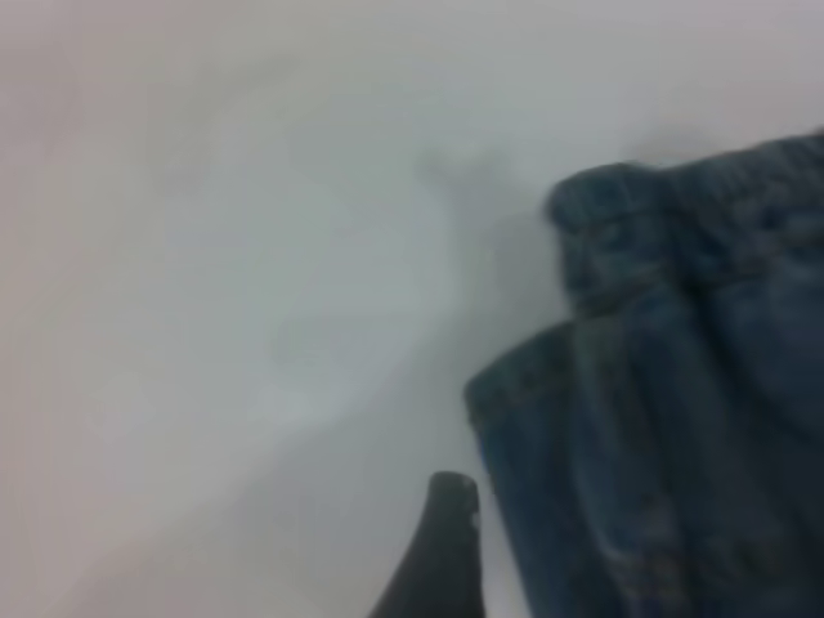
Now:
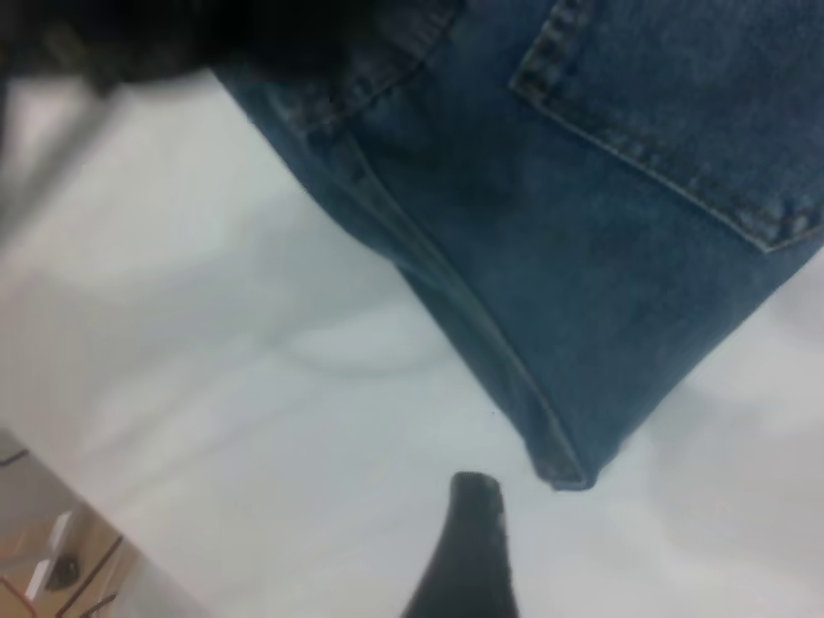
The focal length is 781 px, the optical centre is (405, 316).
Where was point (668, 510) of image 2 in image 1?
out of view
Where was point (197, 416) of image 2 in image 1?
out of view
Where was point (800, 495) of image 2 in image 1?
out of view
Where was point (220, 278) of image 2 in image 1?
out of view
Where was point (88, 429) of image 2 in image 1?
out of view
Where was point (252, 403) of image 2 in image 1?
out of view
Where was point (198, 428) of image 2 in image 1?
out of view
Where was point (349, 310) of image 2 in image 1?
out of view
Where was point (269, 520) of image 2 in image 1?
out of view
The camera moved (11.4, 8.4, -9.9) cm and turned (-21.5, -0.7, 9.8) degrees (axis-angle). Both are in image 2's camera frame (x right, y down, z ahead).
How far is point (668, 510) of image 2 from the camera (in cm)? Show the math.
In image 1: out of view, so can't triangulate
Estimated depth ≈ 28.0 cm
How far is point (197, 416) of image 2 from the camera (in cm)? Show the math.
In image 1: out of view, so can't triangulate
Estimated depth ≈ 35.1 cm
